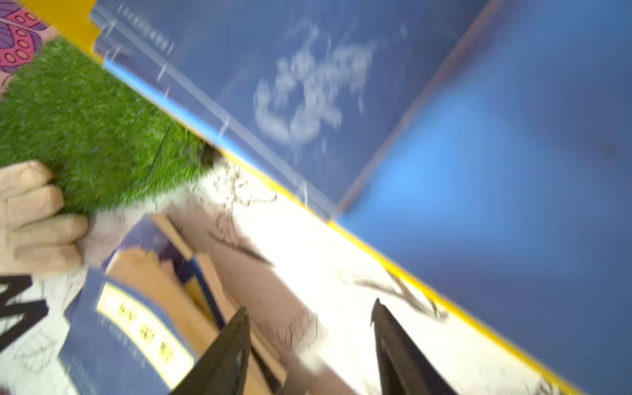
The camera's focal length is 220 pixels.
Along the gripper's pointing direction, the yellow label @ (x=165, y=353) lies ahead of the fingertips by 0.045 metres.
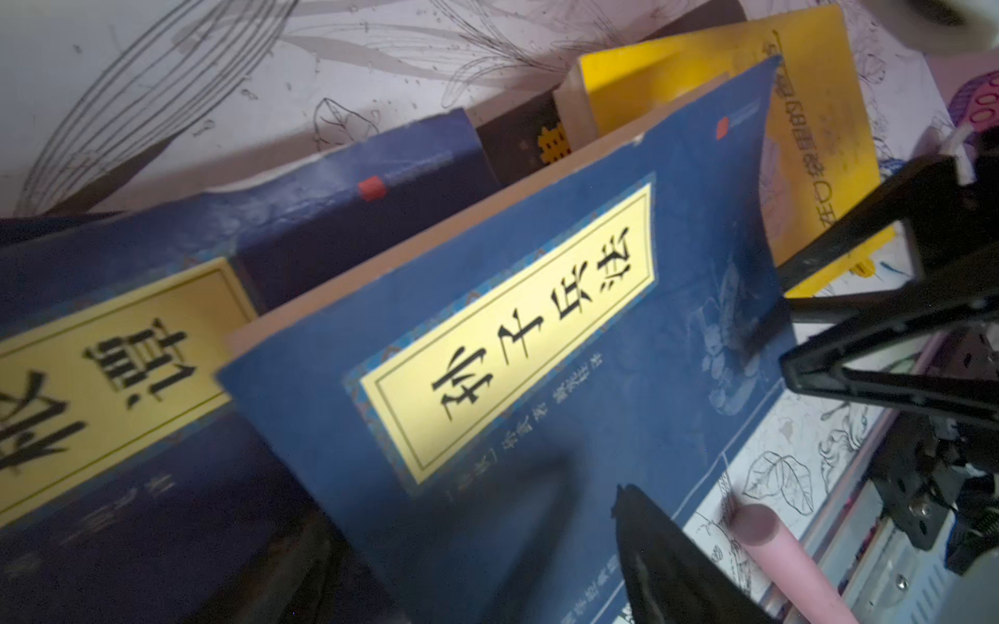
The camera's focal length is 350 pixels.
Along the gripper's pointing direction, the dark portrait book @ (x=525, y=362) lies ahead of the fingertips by 0.015 metres.
